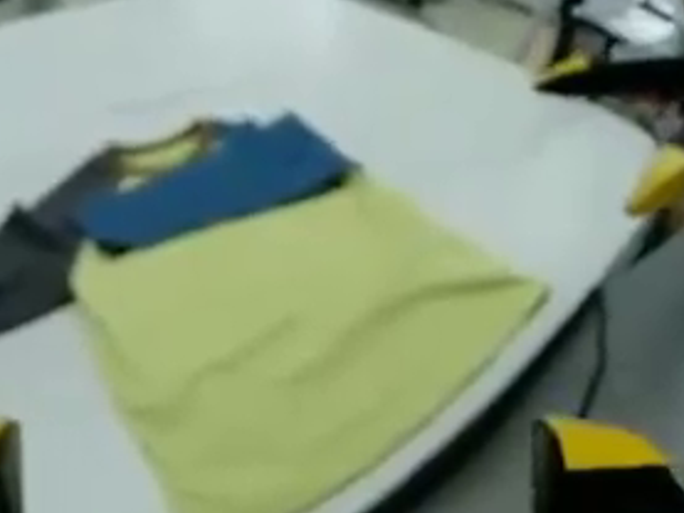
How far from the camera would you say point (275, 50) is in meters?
0.870

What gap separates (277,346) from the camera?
0.392 meters

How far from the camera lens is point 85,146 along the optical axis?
1.862 ft

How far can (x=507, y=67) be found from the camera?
959 mm

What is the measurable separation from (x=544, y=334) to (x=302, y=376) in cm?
22.0

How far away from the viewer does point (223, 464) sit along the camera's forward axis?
0.311 metres

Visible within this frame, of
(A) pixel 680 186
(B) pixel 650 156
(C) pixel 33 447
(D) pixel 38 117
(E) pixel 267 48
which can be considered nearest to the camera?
(A) pixel 680 186

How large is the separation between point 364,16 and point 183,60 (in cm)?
50.1

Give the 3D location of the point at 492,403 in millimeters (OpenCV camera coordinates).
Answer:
(119, 115, 388)

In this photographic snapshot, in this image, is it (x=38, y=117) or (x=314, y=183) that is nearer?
(x=314, y=183)

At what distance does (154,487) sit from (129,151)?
40.0cm

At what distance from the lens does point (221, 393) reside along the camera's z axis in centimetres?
35.2

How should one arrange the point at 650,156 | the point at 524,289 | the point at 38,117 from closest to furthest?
the point at 524,289 < the point at 38,117 < the point at 650,156

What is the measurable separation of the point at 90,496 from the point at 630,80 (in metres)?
0.466

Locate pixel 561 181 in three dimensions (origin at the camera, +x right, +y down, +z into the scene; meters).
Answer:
(0.292, -0.093, 0.645)

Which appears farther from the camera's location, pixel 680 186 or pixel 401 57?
pixel 401 57

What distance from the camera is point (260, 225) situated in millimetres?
498

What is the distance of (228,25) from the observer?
961 mm

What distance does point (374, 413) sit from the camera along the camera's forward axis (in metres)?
0.362

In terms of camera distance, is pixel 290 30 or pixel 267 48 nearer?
pixel 267 48

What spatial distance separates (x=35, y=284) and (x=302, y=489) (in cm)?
28.1

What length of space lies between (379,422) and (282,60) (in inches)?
26.21

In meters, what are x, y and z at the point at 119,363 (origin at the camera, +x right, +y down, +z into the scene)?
(-0.159, 0.081, 0.352)
